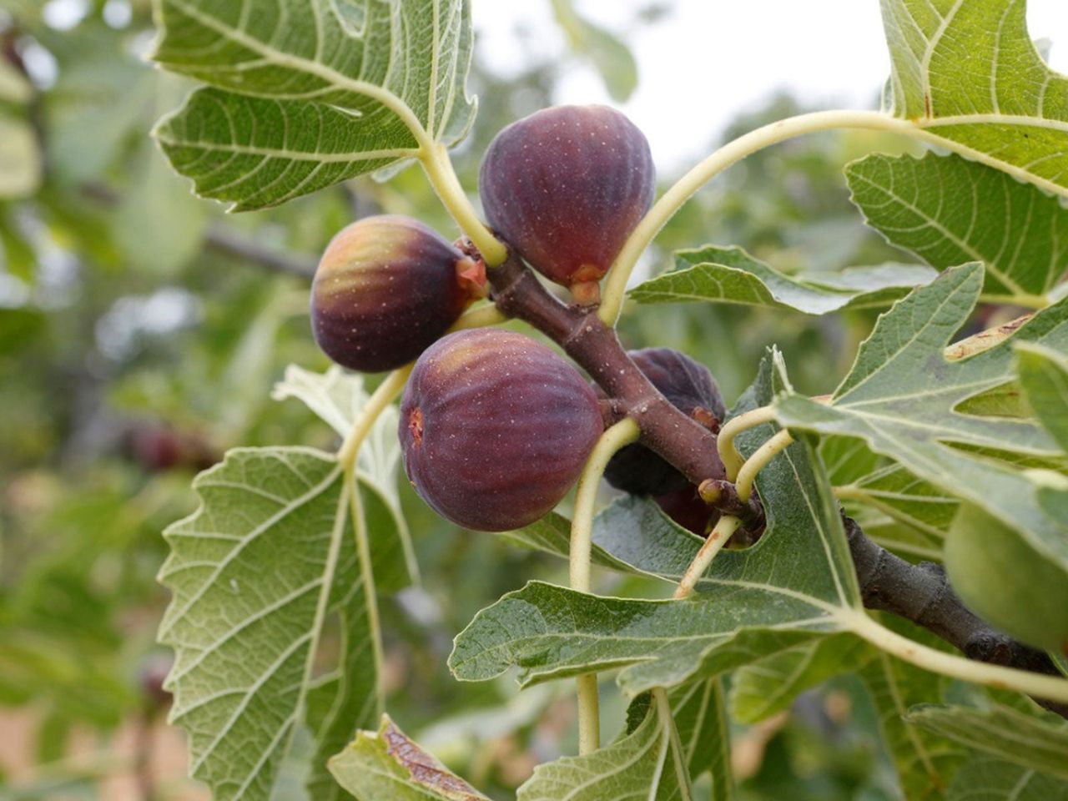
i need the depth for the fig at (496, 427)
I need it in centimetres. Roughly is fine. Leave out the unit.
35
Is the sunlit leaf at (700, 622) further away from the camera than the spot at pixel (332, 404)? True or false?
false
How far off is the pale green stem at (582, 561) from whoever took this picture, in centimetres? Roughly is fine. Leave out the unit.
35
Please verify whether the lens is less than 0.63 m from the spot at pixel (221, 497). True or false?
true
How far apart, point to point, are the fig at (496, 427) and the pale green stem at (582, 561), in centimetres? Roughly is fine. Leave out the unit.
4
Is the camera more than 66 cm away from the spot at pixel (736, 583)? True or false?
false
